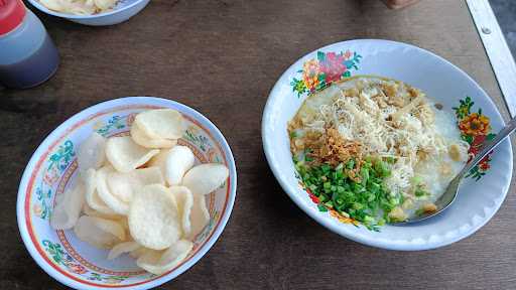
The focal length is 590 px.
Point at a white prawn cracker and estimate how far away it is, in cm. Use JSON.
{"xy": [154, 218], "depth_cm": 43.1}
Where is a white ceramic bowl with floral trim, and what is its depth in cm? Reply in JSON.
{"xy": [421, 78], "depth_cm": 54.6}
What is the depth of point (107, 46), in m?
0.59
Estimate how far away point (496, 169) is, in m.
0.49
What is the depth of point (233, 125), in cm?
54.2
